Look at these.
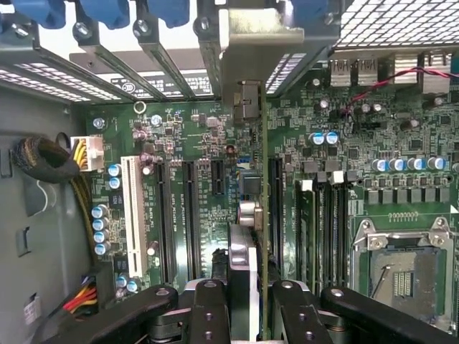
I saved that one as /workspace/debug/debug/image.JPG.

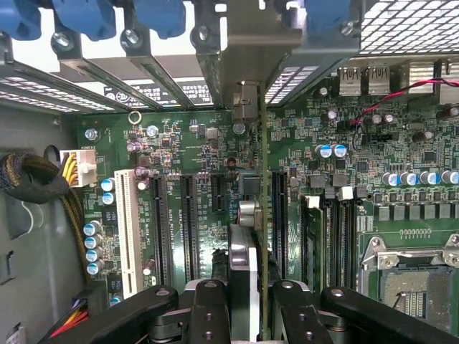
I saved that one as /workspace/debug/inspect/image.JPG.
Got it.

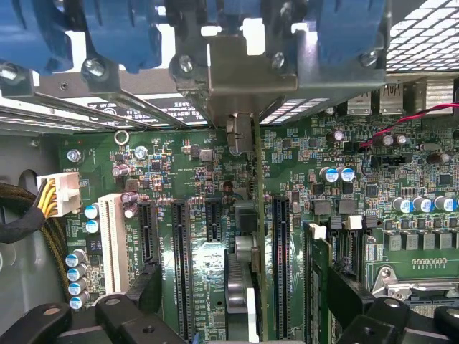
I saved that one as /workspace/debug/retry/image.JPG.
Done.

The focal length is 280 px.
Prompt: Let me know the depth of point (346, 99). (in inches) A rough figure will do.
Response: about 3 inches

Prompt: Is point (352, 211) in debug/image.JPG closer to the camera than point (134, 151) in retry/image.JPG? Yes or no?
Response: no

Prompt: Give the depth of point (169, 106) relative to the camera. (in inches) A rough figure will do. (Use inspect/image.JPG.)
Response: about 7 inches

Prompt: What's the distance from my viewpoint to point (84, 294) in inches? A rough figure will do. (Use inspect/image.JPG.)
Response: about 7 inches

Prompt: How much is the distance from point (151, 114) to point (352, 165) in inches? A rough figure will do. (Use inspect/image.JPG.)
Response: about 6 inches

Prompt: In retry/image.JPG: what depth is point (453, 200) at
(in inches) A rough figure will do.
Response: about 7 inches

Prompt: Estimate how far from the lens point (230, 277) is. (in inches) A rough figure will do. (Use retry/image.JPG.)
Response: about 5 inches

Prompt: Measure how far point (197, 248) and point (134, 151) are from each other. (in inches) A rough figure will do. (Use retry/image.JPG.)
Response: about 3 inches

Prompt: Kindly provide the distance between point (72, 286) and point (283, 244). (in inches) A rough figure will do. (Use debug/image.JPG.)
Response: about 6 inches

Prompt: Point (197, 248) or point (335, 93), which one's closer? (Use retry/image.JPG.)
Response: point (335, 93)

